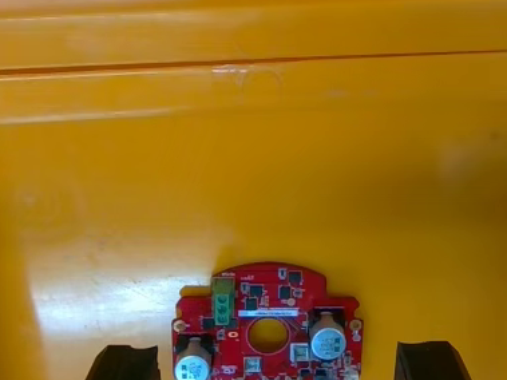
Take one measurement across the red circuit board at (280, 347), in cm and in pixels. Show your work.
True span ≈ 9.1 cm
Edge pixels: (173, 347), (361, 347)
Apparent span = 361 − 173 = 188 px
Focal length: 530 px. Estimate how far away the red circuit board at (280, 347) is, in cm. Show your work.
Depth = focal length × true span / apparent span = 530 × 9.1 / 188 = 25.7 cm
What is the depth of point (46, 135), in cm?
22.1
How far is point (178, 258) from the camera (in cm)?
24.4
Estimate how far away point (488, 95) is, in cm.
15.3
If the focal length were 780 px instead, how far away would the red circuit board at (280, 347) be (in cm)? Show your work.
Depth = focal length × true span / apparent span = 780 × 9.1 / 188 = 37.8 cm
